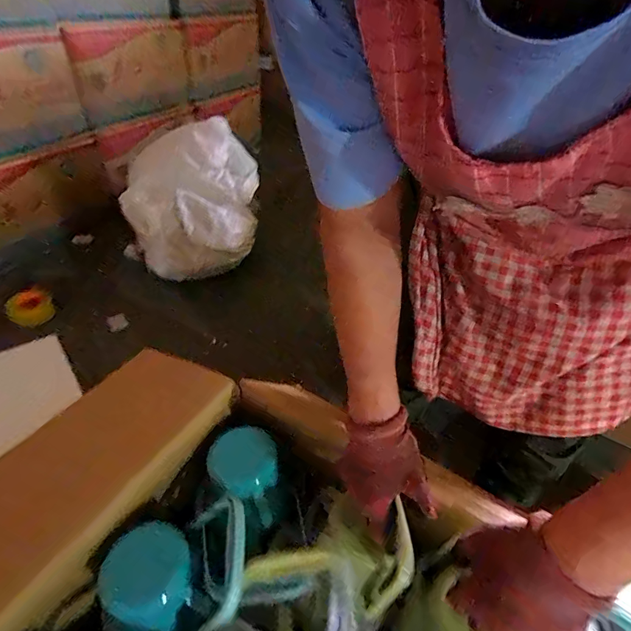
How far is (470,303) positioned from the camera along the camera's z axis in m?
0.513

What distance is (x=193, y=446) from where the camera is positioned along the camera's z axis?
518 millimetres

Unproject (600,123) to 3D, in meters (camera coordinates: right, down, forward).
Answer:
(0.138, -0.093, 0.192)

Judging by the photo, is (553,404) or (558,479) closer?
(553,404)

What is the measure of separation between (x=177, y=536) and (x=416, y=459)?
0.278m

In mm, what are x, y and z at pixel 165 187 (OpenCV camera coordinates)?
(-476, -406, 1264)

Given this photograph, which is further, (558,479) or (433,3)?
(558,479)

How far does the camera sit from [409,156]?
30.3 centimetres

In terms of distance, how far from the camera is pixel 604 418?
1.767ft

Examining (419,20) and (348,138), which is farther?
(348,138)

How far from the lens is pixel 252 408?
636mm

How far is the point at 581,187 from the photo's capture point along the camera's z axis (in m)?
0.236

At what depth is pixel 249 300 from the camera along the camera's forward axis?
1482 millimetres

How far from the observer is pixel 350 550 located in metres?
0.423

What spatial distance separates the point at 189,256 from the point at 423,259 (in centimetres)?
92.8

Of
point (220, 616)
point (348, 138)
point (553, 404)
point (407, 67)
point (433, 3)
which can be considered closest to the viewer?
point (433, 3)

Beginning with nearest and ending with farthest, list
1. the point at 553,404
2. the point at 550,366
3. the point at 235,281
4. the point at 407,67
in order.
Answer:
1. the point at 407,67
2. the point at 550,366
3. the point at 553,404
4. the point at 235,281

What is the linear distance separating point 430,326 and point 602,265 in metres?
0.206

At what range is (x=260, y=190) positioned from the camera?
1.485 metres

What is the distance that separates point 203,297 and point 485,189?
1187 millimetres

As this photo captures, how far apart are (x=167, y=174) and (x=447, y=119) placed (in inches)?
48.86

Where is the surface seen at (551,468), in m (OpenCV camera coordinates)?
(0.377, 0.244, 0.634)

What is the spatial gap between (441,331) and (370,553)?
29.1cm
